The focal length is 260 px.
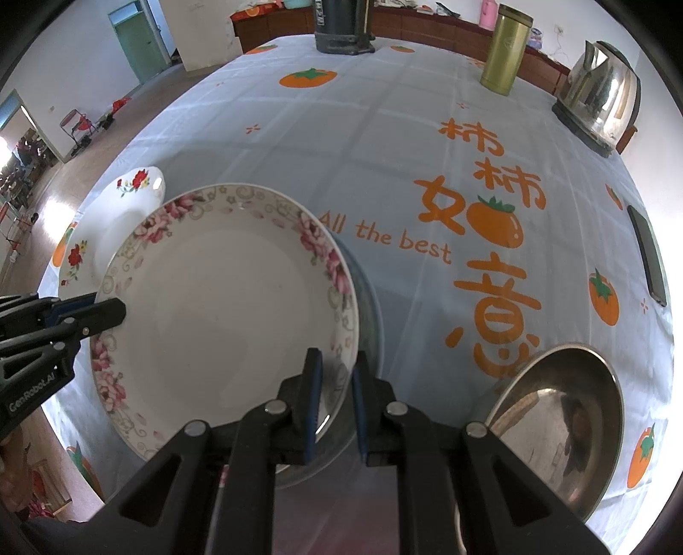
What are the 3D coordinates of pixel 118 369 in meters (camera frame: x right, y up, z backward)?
(-0.144, -0.052, -0.125)

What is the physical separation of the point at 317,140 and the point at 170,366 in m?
0.24

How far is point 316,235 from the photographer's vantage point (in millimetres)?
135

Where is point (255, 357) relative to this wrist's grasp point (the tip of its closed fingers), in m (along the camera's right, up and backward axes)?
(-0.046, -0.001, -0.012)

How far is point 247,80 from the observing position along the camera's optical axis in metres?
0.33

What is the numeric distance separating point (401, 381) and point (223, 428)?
0.11 meters

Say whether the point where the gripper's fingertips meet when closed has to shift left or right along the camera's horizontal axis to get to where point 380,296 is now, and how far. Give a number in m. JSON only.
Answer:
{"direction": "right", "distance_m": 0.029}

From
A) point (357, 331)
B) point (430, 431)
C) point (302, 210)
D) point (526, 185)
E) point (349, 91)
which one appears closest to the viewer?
point (430, 431)

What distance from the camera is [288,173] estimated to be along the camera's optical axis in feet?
0.71

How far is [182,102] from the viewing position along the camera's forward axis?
33.4cm

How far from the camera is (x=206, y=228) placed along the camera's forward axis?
0.16m

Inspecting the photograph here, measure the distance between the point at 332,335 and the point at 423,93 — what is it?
0.36 metres

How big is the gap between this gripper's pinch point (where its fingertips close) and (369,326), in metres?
0.03

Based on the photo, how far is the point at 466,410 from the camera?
13.8 cm

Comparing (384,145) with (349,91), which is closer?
(384,145)

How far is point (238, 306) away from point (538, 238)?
25.0 cm

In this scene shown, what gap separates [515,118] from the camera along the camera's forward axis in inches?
10.01

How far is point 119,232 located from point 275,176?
0.19 metres

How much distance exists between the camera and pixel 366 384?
0.297ft

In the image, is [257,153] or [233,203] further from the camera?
[257,153]

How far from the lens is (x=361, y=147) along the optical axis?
0.740 feet

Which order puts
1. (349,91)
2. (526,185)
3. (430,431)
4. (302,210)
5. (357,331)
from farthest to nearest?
1. (349,91)
2. (526,185)
3. (302,210)
4. (357,331)
5. (430,431)

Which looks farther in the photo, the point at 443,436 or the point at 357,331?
the point at 357,331

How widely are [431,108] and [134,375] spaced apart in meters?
0.41

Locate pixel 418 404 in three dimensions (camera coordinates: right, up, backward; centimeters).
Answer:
(5.2, -6.8, -14.3)

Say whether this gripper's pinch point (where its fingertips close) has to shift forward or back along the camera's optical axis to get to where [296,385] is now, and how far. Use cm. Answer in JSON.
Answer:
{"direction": "back", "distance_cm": 3.5}

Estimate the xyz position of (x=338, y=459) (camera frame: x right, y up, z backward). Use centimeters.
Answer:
(0.3, -10.0, -13.4)
